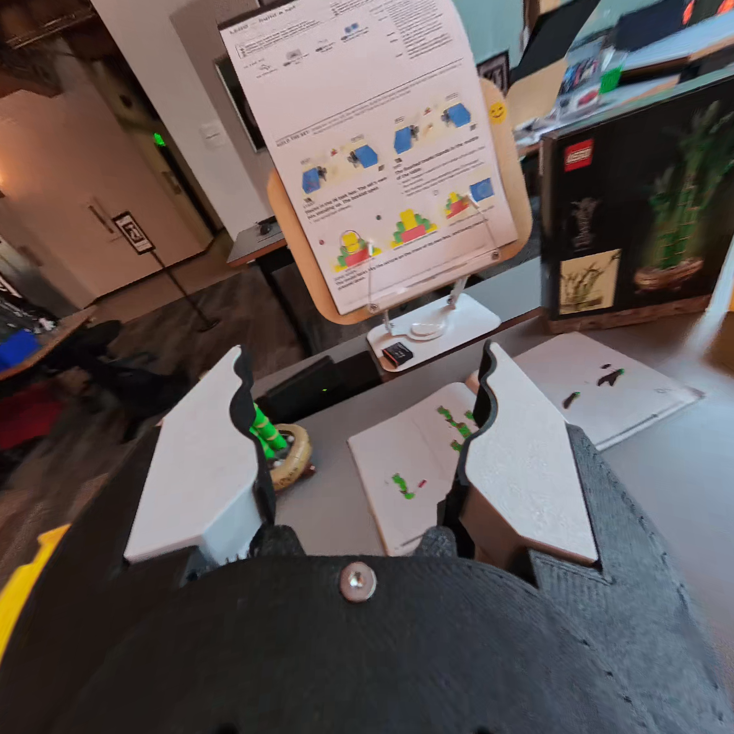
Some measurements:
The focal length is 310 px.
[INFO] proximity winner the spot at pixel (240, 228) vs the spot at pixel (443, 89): the spot at pixel (443, 89)
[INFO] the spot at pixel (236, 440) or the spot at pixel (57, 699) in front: the spot at pixel (57, 699)
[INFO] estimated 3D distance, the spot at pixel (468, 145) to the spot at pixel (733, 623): 0.533 m
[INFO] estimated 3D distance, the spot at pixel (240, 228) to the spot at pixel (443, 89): 4.418 m
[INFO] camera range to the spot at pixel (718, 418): 0.317 m
